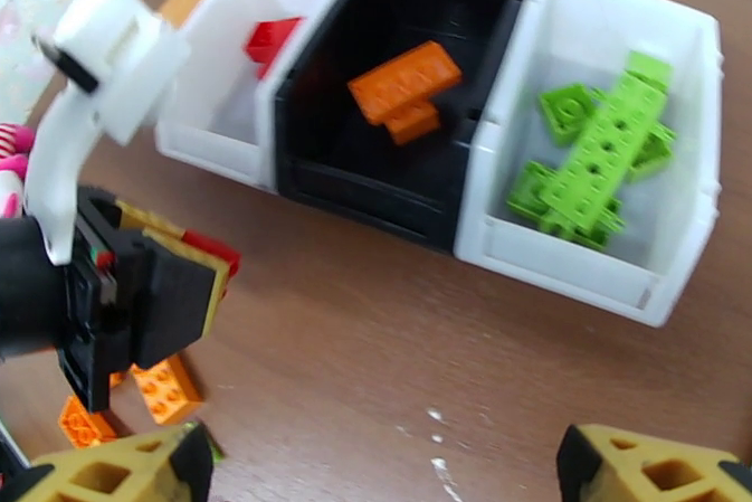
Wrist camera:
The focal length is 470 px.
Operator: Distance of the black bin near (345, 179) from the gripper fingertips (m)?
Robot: 0.190m from the fingertips.
